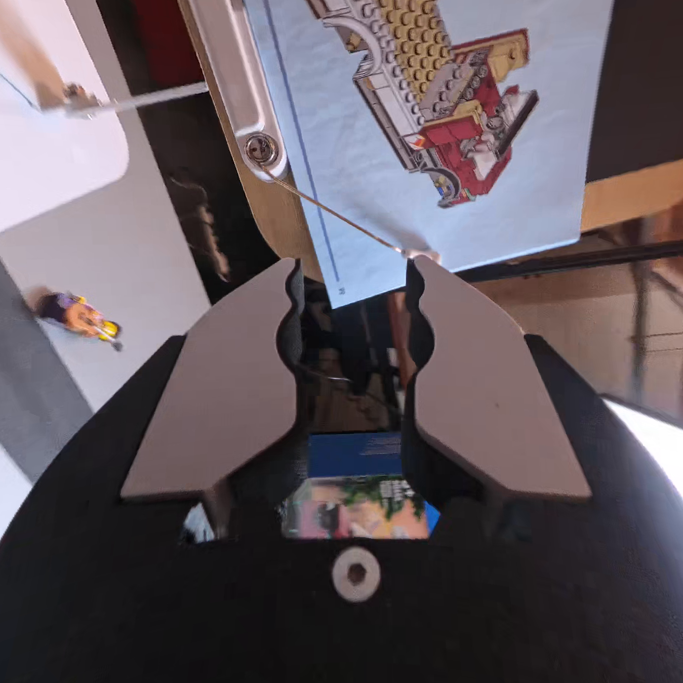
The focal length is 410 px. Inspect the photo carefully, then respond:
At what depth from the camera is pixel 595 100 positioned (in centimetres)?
15.1

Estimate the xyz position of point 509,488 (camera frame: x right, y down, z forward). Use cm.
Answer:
(2.6, 2.2, 6.5)

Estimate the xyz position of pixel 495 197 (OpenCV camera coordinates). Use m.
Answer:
(0.069, -0.065, 0.170)

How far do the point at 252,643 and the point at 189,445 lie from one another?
33mm

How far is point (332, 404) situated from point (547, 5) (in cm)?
240.5

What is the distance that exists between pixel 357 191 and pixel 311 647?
0.144 metres

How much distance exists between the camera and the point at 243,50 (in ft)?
0.381

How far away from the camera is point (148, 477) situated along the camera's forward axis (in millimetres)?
69

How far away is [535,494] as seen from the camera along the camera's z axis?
6.5 cm

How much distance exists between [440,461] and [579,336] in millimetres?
4978

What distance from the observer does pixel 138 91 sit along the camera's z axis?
4.284ft

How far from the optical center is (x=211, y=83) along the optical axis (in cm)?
13.5

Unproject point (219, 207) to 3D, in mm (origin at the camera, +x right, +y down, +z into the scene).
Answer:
(-518, -589, 1715)

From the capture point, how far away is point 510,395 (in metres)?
0.079

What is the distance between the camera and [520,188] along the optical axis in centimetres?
17.0

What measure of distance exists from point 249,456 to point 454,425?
0.117 ft

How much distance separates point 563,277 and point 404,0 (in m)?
4.740

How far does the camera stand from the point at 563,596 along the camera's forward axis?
0.051 meters
